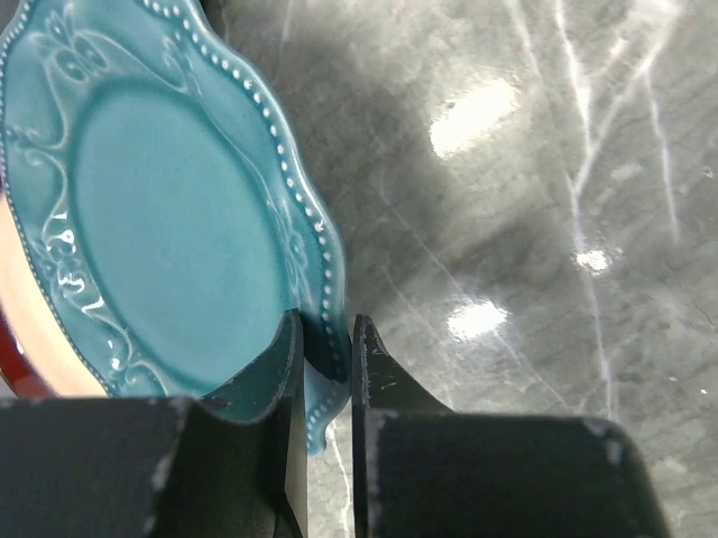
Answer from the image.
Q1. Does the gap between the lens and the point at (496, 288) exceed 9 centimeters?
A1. yep

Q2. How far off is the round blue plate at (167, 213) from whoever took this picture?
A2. 18.2 centimeters

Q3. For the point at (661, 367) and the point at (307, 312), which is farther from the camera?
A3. the point at (661, 367)

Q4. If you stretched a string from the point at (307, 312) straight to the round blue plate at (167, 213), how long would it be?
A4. 8.8 centimeters

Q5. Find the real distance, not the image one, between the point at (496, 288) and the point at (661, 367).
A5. 6.7 centimeters

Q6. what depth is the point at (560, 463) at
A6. 3.1 centimeters

